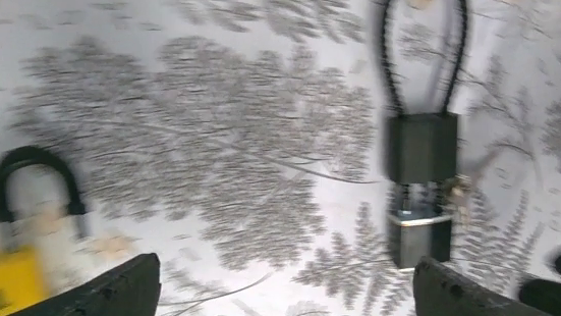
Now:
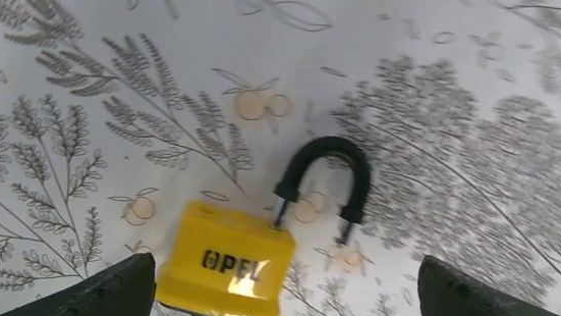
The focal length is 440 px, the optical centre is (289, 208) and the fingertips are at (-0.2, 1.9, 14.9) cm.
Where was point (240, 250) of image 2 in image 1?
out of view
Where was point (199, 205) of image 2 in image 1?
out of view
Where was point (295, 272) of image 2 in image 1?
[73, 280]
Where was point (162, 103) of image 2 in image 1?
out of view
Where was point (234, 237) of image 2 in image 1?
out of view
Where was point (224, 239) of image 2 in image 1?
out of view
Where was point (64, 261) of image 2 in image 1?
out of view
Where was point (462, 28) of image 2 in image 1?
[81, 1]
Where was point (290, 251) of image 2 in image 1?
[36, 266]
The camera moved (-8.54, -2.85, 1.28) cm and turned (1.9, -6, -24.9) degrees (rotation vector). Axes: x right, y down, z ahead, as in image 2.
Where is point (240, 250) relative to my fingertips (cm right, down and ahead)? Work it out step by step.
Match in image 1: out of view, so can't triangulate
Depth by eye ≈ 15.7 cm
Right of the camera = (x − centre x) × depth / focal length = (240 − 289) × 15.7 / 440 = -1.7 cm
Down from the camera = (y − centre y) × depth / focal length = (250 − 208) × 15.7 / 440 = 1.5 cm
Offset = (right, down, depth) − fingertips = (-1.7, 1.5, 15.7) − (-0.2, 1.9, 14.9) = (-1.5, -0.4, 0.8) cm
Between the fingers? maybe
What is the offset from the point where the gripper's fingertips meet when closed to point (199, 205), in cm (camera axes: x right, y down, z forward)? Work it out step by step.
Match in image 1: out of view, so can't triangulate
Depth by eye ≈ 17.0 cm
Right of the camera = (x − centre x) × depth / focal length = (199 − 289) × 17.0 / 440 = -3.5 cm
Down from the camera = (y − centre y) × depth / focal length = (205 − 208) × 17.0 / 440 = -0.1 cm
Offset = (right, down, depth) − fingertips = (-3.5, -0.1, 17.0) − (-0.2, 1.9, 14.9) = (-3.3, -2.0, 2.1) cm
Between the fingers? no
